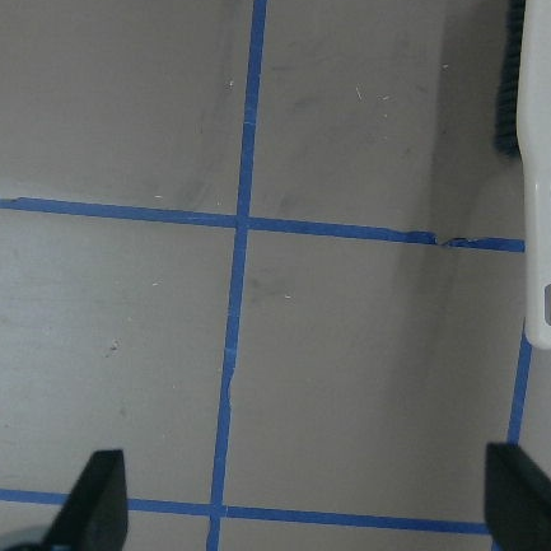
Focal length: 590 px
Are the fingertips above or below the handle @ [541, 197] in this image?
below
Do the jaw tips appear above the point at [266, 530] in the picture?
yes
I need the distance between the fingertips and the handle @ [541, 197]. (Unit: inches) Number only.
12.4
